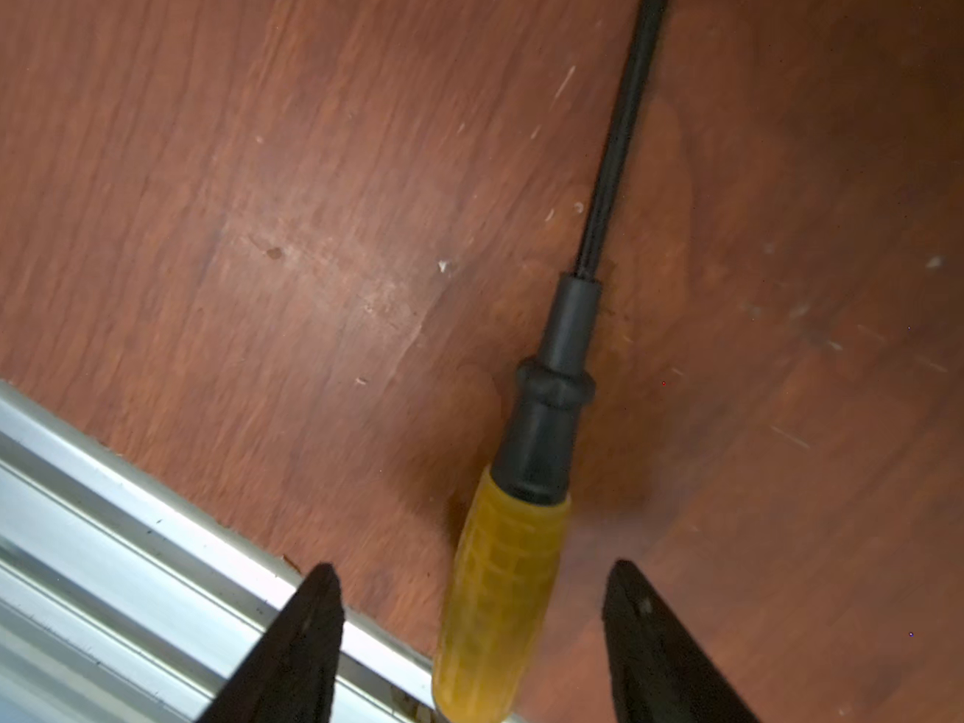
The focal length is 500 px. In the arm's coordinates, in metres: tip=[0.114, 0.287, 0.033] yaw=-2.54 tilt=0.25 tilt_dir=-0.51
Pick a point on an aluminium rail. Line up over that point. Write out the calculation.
Aluminium rail: at (23, 450)
Where the gripper would land: (473, 566)
Gap right in the image ≈ -0.123 m
Gap up in the image ≈ 0.006 m
Image right, in the arm's axes = (cos(yaw), sin(yaw)) = (cos(-2.54), sin(-2.54)) = (-0.824, -0.566)
Image up, in the arm's axes = (-sin(yaw), cos(yaw)) = (0.566, -0.824)
Move = gap right × image right + gap up × image up = -0.123 × (-0.824, -0.566) + 0.006 × (0.566, -0.824) = (0.105, 0.065) m
Target = tip + move = (0.114, 0.287) + (0.105, 0.065) = (0.219, 0.352) m
Distance to move = √(0.105² + 0.065²) = 0.123 m
Lined up before the move (within 0.02 m)? 0.123 ≥ 0.02, so no
